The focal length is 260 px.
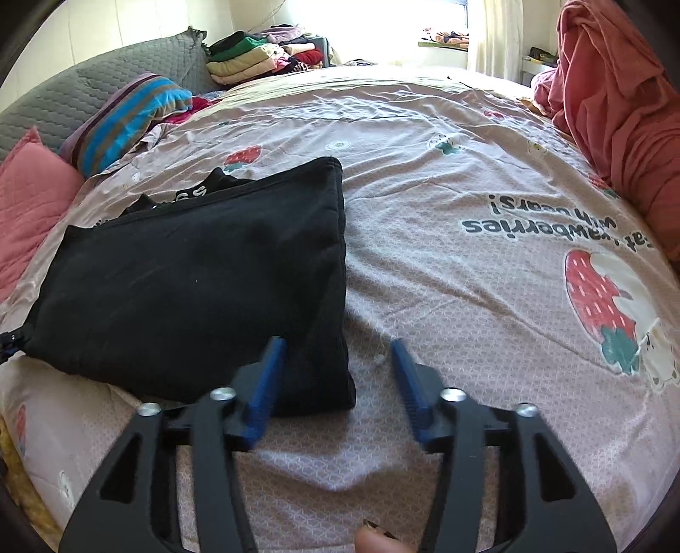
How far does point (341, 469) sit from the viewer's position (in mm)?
87

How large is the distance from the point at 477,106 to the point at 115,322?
67.7 cm

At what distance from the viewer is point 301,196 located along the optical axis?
202mm

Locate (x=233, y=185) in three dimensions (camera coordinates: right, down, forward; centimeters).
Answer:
(-11.5, -10.4, 25.9)

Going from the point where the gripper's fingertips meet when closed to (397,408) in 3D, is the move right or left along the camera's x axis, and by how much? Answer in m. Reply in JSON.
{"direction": "right", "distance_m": 0.025}

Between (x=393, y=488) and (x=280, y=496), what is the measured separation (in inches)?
1.94

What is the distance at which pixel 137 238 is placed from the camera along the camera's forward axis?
20.6 centimetres

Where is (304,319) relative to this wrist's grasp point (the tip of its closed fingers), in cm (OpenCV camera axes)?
(-1.8, -1.7, 0.0)

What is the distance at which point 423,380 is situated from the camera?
0.083 metres

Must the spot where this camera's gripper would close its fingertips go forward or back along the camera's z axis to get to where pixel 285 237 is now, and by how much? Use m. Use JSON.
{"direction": "forward", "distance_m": 0.036}

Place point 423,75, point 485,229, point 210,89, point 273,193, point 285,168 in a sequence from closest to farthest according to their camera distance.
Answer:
point 485,229
point 273,193
point 285,168
point 423,75
point 210,89

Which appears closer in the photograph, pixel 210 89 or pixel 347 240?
pixel 347 240

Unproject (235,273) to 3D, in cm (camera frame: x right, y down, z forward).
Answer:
(-6.3, -0.4, 15.3)

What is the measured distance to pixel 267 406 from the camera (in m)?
0.081

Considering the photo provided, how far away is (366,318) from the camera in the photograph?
143 millimetres

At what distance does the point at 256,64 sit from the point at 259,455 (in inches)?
77.32

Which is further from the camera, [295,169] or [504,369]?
[295,169]

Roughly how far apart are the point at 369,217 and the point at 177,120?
98.2 cm

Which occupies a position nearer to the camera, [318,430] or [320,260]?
[318,430]

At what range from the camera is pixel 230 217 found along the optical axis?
0.194 metres

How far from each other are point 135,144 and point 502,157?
3.111 feet

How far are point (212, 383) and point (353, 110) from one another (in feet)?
1.574

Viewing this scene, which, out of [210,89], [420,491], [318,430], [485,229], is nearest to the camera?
[420,491]

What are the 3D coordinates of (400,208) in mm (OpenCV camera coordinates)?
(54, -62, 215)

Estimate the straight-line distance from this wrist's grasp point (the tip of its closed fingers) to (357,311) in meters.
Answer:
0.028

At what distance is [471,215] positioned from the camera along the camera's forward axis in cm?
19.7

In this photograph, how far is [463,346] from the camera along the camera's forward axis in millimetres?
125
